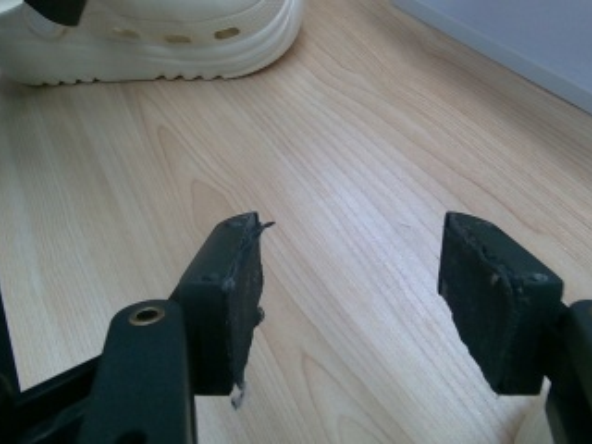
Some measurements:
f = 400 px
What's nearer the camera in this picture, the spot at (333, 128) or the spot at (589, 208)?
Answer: the spot at (589, 208)
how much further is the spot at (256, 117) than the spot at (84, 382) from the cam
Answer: 202 mm
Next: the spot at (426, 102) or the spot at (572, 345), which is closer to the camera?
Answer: the spot at (572, 345)
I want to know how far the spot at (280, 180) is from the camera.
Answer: 240 mm
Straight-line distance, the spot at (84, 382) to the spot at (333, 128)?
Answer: 210 mm
